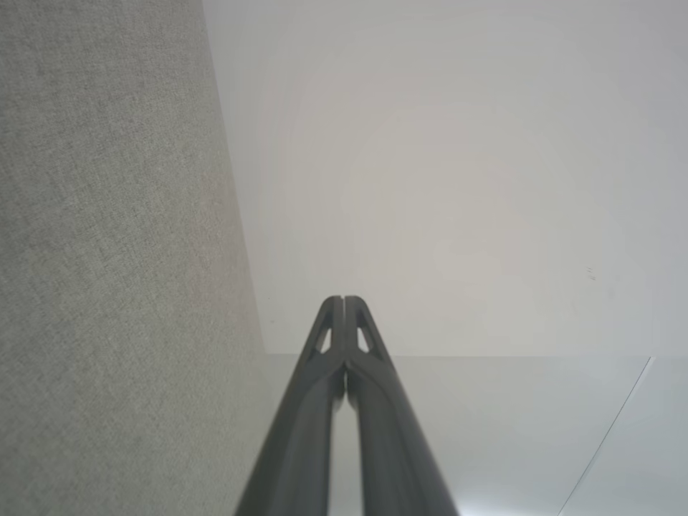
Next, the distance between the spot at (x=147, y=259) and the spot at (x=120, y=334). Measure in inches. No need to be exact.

2 inches

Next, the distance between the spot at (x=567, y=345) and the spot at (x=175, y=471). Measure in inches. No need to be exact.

25 inches

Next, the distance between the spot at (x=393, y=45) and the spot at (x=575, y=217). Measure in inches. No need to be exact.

14 inches

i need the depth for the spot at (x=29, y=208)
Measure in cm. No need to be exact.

14 centimetres

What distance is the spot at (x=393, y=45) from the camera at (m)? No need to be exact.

0.43 metres

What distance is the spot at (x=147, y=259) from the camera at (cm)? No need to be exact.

22 centimetres

